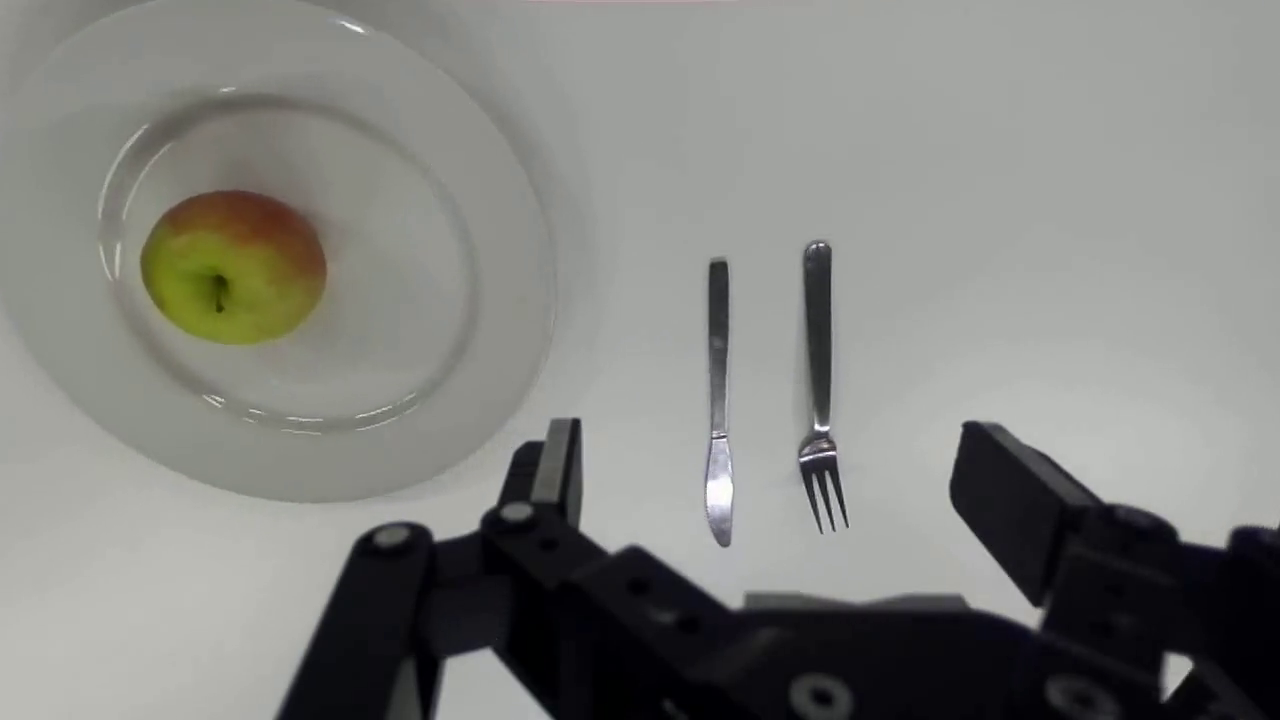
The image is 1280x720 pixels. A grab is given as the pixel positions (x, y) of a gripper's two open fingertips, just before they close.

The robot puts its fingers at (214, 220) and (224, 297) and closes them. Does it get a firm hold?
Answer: No

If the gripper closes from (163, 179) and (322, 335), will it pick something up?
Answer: Yes

